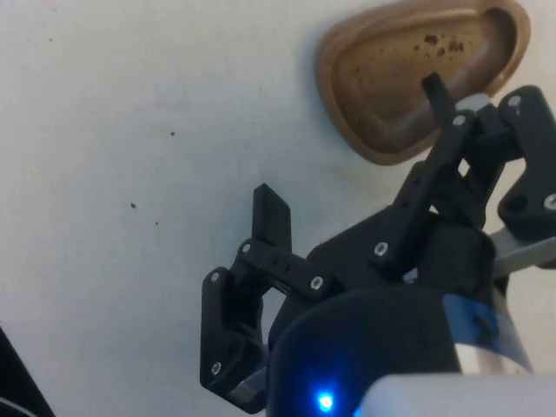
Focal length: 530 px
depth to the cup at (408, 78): 26.2 cm
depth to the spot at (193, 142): 30.5 cm
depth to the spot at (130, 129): 30.5 cm
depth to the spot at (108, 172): 32.5 cm
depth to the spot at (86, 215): 34.7 cm
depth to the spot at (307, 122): 29.0 cm
